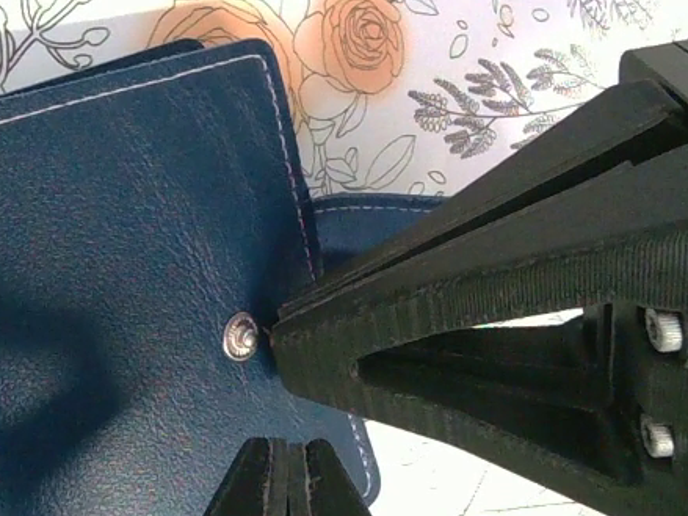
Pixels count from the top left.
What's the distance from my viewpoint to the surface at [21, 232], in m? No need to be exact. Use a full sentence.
The camera is separated from the surface at [21, 232] by 0.10 m.
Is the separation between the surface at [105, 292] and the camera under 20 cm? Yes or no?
Yes
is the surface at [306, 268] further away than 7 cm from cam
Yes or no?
Yes
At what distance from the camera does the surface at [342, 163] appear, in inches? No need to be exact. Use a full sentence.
The distance between the lens and the surface at [342, 163] is 6 in.
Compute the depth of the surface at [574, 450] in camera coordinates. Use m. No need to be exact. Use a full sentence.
The surface at [574, 450] has a depth from the camera of 0.12 m.
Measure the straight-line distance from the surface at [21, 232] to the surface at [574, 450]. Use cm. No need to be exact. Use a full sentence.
The vector from the surface at [21, 232] to the surface at [574, 450] has a length of 10 cm.
